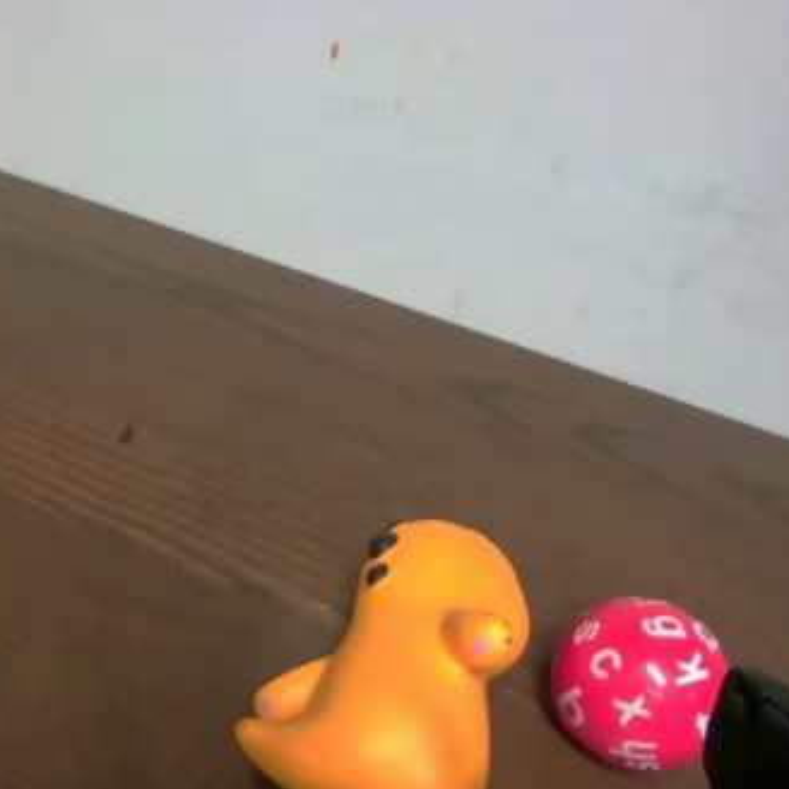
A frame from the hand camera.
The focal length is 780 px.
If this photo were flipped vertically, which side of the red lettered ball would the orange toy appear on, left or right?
left
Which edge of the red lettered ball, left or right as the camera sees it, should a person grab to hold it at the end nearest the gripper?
left
